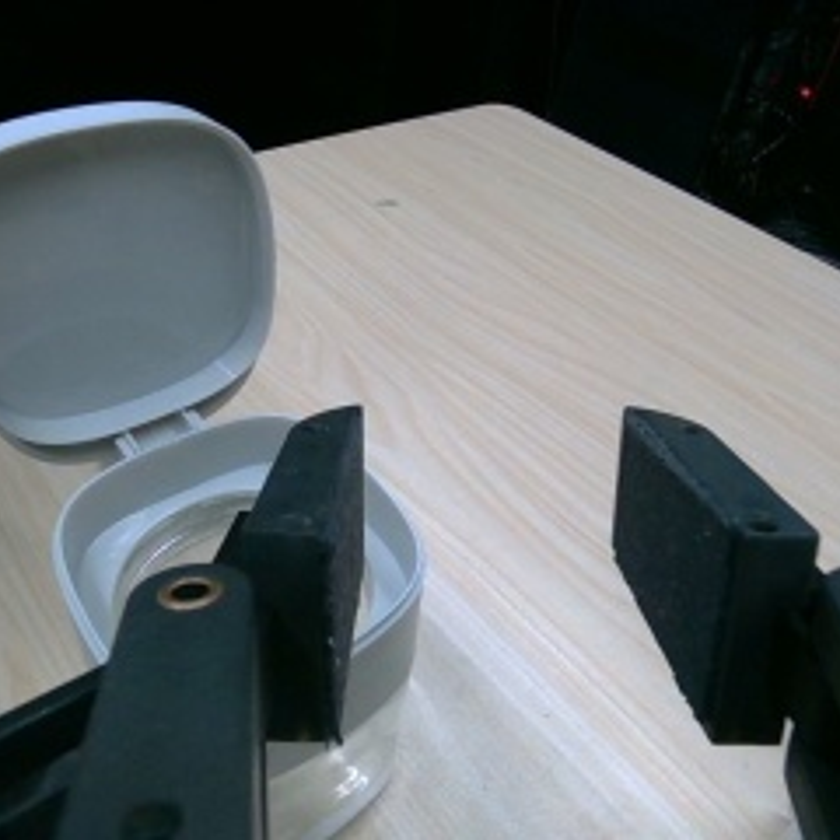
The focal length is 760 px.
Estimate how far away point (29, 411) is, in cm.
18.0
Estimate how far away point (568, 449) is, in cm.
35.5
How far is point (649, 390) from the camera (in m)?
0.394
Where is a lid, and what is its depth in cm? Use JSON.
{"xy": [96, 222], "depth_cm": 16.5}
